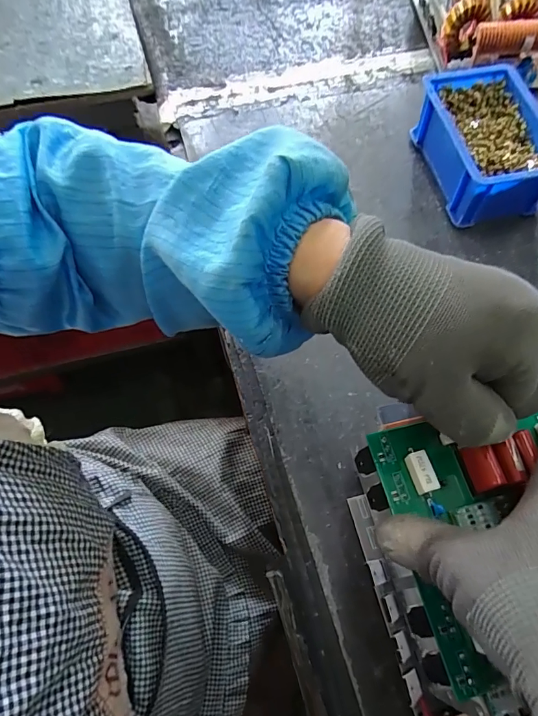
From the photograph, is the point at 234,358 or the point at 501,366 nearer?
the point at 501,366

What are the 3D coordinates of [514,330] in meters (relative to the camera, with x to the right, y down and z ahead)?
(0.101, -0.009, 0.174)

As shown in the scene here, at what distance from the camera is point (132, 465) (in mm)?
455

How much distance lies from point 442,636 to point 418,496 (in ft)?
0.227

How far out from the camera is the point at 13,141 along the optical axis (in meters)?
0.244

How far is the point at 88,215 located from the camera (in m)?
0.241

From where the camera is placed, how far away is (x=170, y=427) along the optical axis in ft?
1.683

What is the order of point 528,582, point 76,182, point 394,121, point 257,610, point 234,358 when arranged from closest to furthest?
point 528,582 → point 76,182 → point 234,358 → point 257,610 → point 394,121

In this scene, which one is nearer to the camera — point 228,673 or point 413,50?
point 228,673

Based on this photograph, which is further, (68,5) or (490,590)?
(68,5)

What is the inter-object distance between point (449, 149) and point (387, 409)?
1.047ft

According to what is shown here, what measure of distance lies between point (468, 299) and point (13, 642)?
0.241 meters

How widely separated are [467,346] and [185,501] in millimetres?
367

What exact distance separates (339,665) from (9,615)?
0.202 metres

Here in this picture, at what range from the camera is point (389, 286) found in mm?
180

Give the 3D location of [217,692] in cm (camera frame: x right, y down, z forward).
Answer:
(-5.1, 33.6, 37.4)

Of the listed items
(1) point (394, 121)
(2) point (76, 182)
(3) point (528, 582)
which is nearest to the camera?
(3) point (528, 582)

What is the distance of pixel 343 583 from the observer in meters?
0.277

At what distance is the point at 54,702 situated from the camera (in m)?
0.177

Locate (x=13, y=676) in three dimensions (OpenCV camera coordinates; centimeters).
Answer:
(-10.8, 13.6, 16.4)

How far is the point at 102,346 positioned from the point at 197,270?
794 mm

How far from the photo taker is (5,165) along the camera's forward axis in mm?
235

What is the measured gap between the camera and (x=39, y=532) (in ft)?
0.675
